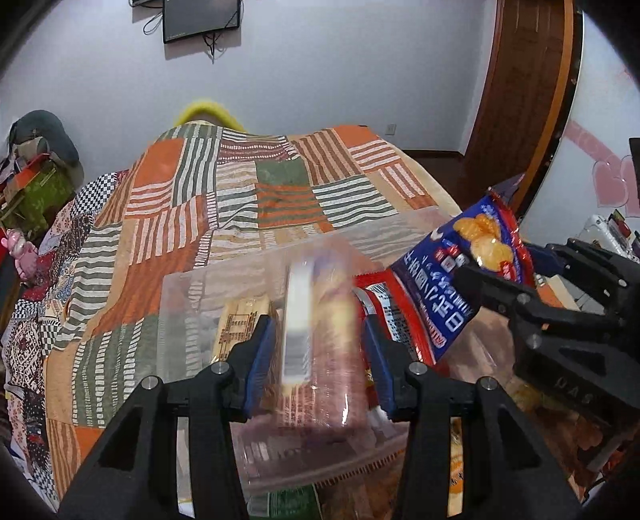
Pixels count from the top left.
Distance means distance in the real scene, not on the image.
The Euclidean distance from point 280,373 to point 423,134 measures 2.08 m.
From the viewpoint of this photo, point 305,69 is 1.09 m away.
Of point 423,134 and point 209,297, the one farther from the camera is point 423,134.
